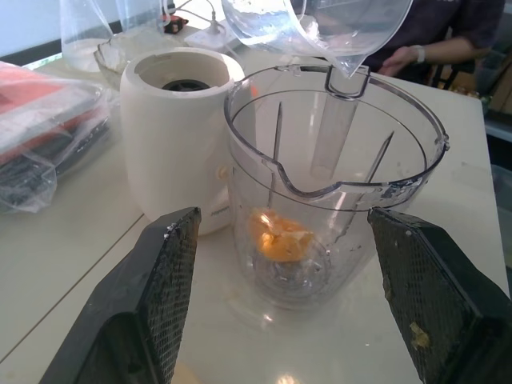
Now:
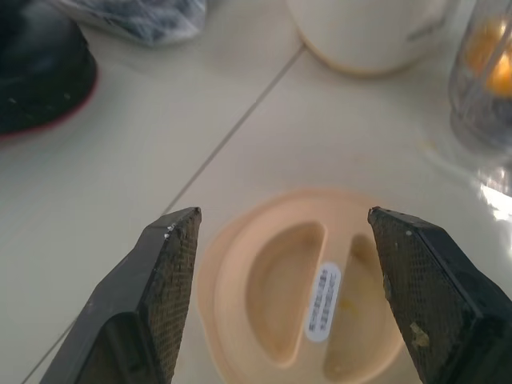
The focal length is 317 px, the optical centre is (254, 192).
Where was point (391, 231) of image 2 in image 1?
on the gripper
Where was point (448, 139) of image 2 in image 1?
[248, 288]
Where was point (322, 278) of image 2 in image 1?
out of view
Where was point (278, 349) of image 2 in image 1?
out of view
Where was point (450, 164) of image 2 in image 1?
[247, 310]
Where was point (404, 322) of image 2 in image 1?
on the gripper
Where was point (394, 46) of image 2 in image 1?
[201, 220]
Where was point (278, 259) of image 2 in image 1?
out of view
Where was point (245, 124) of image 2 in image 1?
[81, 287]
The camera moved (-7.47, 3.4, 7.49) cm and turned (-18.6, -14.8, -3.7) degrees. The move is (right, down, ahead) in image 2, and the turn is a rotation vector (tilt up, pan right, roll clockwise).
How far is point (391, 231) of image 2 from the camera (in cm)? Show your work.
Match in image 1: it moves with the camera, so can't triangulate
Depth ≈ 8.6 cm
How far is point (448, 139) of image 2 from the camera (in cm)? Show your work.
Match in image 1: (248, 288)
Lens distortion: small
Without the rotation = (248, 288) rotated by (18.6, 14.8, 3.7) degrees = (328, 185)
Parallax in x = 328 - 448 = -120 px
Pixels from centre = 328 - 254 = 74 px
Depth = (focal length · move right - pixels from centre · move ahead) / parallax = (317 · (-7.47) - 74 · 7.49) / (-120) = (-2367.99 - 554.26) / (-120) = -2922.25 / (-120) = 24.4 cm
